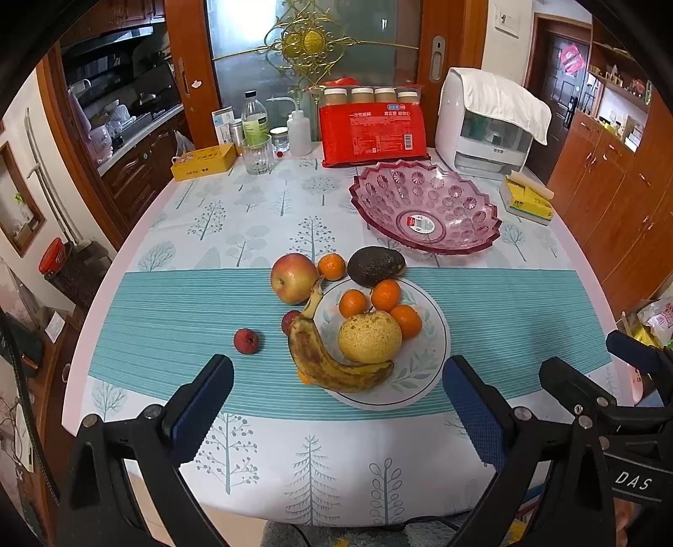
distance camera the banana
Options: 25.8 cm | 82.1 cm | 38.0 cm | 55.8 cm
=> 25.8 cm
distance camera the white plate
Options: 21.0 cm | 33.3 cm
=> 33.3 cm
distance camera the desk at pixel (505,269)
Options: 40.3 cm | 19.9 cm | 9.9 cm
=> 40.3 cm
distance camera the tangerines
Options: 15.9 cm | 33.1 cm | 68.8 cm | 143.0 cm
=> 33.1 cm
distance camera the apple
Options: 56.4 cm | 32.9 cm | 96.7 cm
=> 32.9 cm
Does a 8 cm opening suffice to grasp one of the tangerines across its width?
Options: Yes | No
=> Yes
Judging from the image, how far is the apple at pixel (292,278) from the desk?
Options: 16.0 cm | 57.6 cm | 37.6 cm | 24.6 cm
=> 37.6 cm
